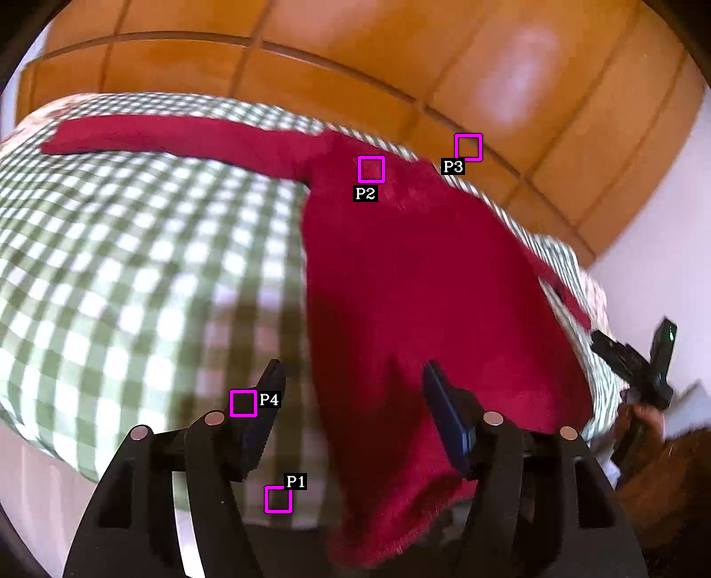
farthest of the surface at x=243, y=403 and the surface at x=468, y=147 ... surface at x=468, y=147
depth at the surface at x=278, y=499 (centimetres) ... 10.9
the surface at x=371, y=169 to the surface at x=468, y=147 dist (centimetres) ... 41.8
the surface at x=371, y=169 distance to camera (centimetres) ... 30.8
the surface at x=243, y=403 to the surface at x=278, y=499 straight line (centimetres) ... 7.6
